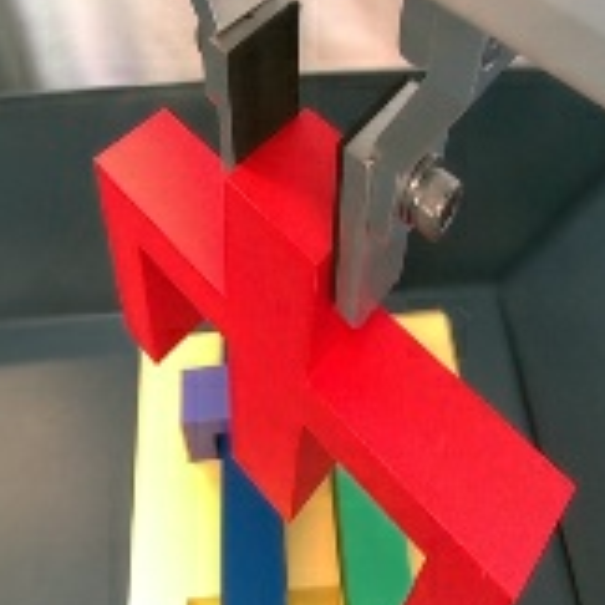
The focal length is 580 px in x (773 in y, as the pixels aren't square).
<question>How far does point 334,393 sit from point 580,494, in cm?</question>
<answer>about 34.1 cm</answer>
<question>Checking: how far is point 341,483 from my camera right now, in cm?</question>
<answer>about 35.5 cm</answer>
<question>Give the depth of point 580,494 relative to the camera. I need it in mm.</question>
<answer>about 420 mm</answer>
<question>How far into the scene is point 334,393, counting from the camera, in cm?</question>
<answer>about 15.1 cm</answer>
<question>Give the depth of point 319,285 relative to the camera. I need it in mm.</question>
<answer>about 135 mm</answer>
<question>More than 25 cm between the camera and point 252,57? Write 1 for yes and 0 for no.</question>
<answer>0</answer>
